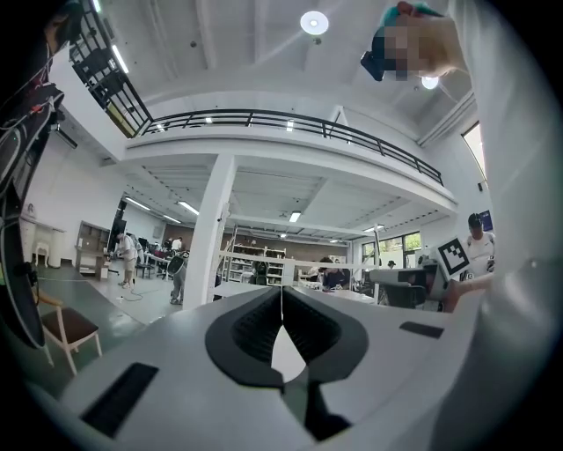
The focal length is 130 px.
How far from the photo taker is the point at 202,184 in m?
2.819

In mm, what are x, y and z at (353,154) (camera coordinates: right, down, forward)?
(1037, -964, 1616)

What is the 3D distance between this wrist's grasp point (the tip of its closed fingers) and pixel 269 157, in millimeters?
1702

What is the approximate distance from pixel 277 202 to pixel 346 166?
199.7cm

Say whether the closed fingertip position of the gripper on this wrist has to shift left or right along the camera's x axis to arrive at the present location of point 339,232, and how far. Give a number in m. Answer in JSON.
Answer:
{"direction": "right", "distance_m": 0.713}

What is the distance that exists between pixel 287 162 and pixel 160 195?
14.077 ft

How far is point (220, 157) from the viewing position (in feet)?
4.993

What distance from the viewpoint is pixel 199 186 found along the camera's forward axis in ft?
9.522

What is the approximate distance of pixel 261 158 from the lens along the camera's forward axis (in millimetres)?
1596

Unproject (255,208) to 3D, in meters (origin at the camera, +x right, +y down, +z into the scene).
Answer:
(-0.707, -0.434, 3.880)

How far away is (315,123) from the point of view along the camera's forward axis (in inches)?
84.33

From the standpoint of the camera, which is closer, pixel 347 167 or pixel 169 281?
pixel 347 167

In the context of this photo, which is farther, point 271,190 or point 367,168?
point 271,190

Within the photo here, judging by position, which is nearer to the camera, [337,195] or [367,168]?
[367,168]

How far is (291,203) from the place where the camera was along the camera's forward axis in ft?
11.105

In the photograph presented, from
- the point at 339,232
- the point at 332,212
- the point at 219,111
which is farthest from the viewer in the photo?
the point at 332,212

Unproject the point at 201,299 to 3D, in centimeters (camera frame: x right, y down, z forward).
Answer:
(-77.9, 76.6, 110.4)

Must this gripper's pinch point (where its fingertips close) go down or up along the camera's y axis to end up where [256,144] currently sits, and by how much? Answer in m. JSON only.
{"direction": "up", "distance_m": 1.085}

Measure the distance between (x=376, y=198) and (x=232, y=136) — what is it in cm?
308.0

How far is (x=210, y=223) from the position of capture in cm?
130.3

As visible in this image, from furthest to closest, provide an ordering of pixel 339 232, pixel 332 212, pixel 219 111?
pixel 332 212
pixel 219 111
pixel 339 232

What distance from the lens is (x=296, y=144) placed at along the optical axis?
1616 millimetres

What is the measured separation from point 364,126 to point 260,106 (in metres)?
3.055

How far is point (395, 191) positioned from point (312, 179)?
57.67 inches

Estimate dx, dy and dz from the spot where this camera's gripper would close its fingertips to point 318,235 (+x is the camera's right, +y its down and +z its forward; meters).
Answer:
(0.621, 0.149, 1.963)

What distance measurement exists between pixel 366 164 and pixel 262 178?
69.81 inches

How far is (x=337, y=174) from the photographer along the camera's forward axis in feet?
5.616
